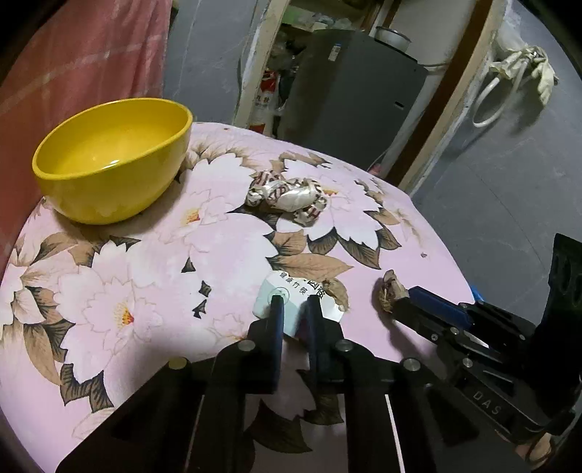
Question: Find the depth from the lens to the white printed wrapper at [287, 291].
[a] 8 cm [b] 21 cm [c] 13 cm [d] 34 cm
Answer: c

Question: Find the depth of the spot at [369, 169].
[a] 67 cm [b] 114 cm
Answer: b

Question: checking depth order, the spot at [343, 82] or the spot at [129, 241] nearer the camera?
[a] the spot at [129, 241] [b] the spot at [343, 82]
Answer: a

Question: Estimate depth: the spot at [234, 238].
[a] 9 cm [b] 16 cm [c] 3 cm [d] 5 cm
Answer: b

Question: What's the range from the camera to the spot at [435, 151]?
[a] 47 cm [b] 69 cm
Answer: b

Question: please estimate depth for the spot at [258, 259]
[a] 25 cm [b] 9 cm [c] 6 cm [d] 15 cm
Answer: d

